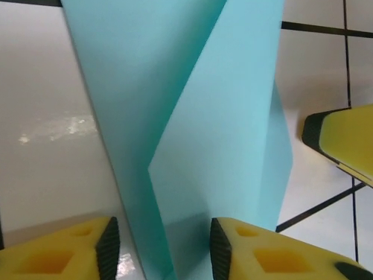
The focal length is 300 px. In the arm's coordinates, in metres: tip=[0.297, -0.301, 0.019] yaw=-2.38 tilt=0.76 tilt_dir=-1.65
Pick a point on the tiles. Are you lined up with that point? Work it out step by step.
Tiles: at (312, 68)
Going straight down, the gripper lands at: (146, 221)
Gap right in the image ~ 0.105 m
Gap up in the image ~ 0.065 m
Image right, in the arm's axes = (cos(yaw), sin(yaw)) = (cos(-2.38), sin(-2.38)) = (-0.724, -0.690)
Image up, in the arm's axes = (-sin(yaw), cos(yaw)) = (0.690, -0.724)
Move = gap right * image right + gap up * image up = 0.105 * (-0.724, -0.690) + 0.065 * (0.690, -0.724) = (-0.031, -0.120) m
Target = tip + move = (0.297, -0.301) + (-0.031, -0.120) = (0.266, -0.421) m
Length of the move = sqrt((-0.031)**2 + (-0.120)**2) = 0.124 m
Lined up (within 0.02 m)? 0.124 >= 0.02, so no
